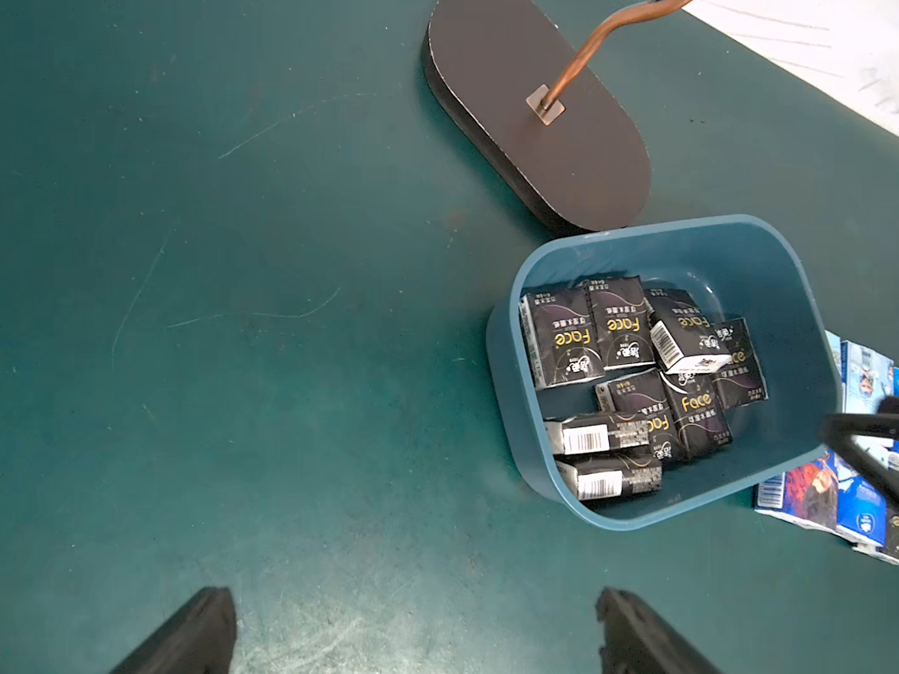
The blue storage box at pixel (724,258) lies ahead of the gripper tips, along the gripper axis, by 27 cm.
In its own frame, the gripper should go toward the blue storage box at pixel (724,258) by 23 cm right and 1 cm up.
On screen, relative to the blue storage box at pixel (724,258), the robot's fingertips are lower.
